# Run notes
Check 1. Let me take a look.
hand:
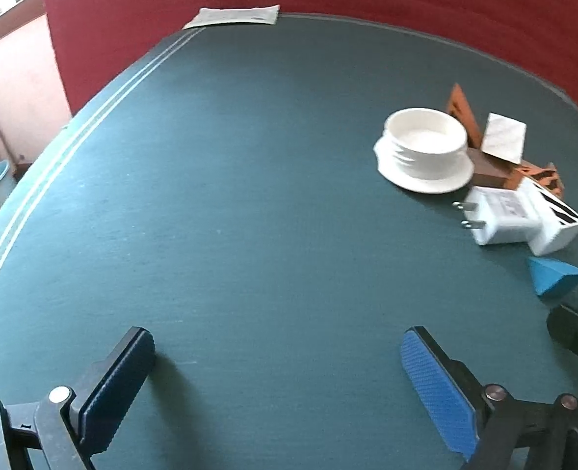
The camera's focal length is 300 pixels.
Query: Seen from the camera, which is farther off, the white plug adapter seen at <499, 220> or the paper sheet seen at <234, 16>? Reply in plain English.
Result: The more distant is the paper sheet.
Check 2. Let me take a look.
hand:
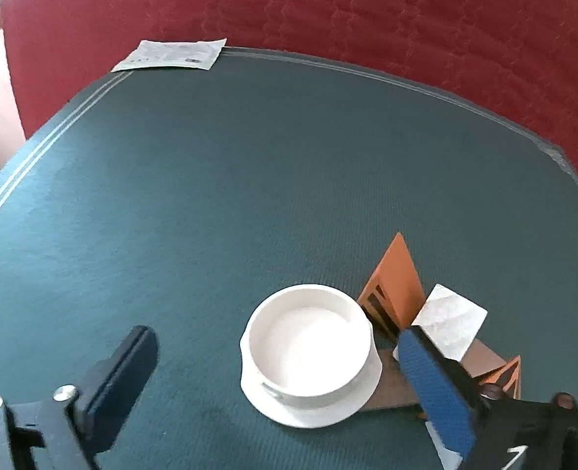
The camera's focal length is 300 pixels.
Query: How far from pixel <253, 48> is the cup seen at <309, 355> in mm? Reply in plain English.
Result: 434 mm or so.
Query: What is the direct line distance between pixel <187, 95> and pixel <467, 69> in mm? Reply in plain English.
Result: Best guess: 439 mm.
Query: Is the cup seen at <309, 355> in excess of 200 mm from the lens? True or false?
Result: False.
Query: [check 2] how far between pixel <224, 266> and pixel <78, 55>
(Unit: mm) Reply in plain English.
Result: roughly 565 mm
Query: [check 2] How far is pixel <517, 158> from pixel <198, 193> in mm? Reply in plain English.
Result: Just about 384 mm.
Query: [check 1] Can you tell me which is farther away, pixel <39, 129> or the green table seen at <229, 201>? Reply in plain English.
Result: pixel <39, 129>
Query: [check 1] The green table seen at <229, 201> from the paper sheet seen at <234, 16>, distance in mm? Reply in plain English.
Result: About 407 mm apart.
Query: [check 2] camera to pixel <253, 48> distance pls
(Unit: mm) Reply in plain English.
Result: Looks like 391 mm.
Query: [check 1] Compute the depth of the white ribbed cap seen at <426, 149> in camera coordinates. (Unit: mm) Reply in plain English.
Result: That's 152 mm.
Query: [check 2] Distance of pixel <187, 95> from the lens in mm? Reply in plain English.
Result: It's roughly 281 mm from the lens.
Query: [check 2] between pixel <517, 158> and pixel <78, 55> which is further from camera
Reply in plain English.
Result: Pixel <78, 55>, it's more distant.
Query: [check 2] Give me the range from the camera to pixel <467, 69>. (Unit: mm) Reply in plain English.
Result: The camera is 386 mm from pixel <467, 69>.
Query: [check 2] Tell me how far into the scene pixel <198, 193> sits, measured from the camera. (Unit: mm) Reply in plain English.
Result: I'd say 195 mm.
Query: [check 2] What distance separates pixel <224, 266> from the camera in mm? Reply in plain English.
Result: I'd say 163 mm.
